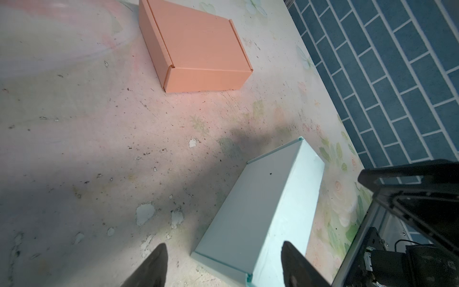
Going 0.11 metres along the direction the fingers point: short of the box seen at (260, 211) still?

No.

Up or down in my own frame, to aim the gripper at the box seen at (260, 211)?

Down.

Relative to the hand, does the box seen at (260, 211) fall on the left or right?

Right.

